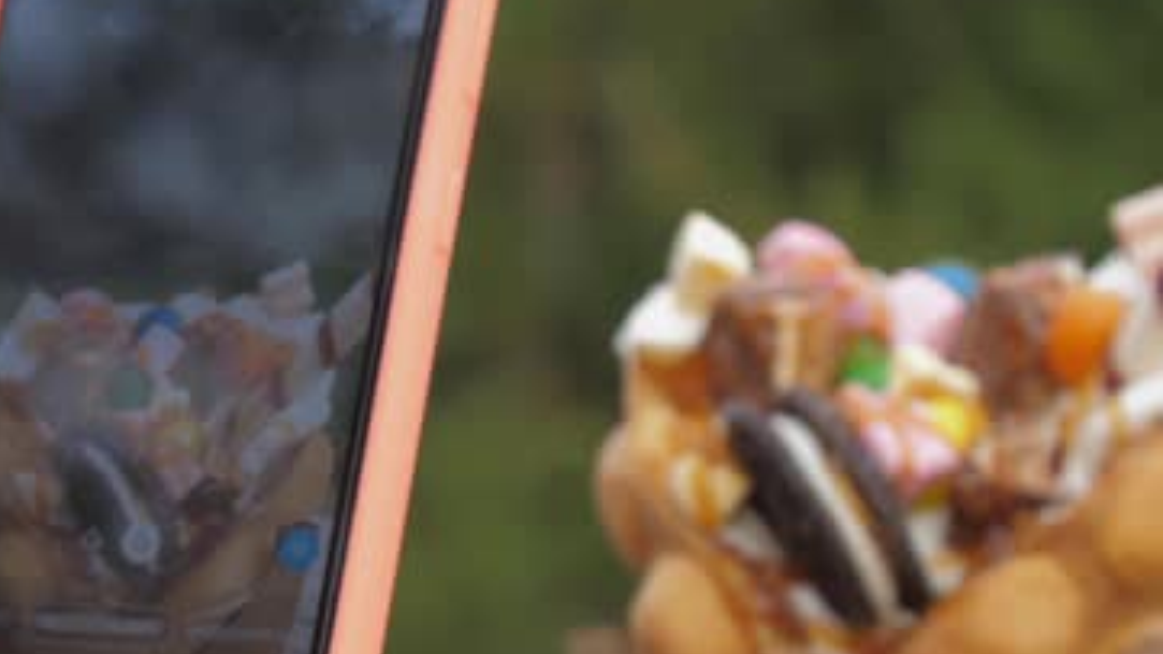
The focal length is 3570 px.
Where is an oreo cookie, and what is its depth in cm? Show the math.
Pixel: (829, 507)
Edge pixels: (752, 404), (903, 620)
Apparent size = √((903 − 752)² + (620 − 404)²) = 264 px
True size ≈ 4.3 cm
Depth = focal length × true size / apparent size = 3570 × 4.3 / 264 = 58.1 cm
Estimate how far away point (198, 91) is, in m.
0.507
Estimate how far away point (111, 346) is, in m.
0.503
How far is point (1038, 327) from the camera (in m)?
0.588
